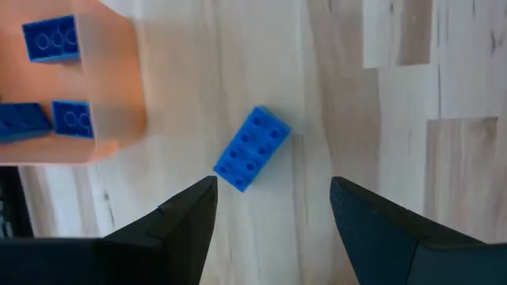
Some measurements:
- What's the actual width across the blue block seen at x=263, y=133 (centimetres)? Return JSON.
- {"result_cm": 3.2}
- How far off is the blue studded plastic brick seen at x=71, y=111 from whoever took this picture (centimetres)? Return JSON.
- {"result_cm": 22.7}
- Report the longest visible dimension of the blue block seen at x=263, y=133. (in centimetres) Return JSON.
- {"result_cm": 6.4}
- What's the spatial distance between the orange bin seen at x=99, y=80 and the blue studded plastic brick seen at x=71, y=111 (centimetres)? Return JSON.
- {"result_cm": 7.3}
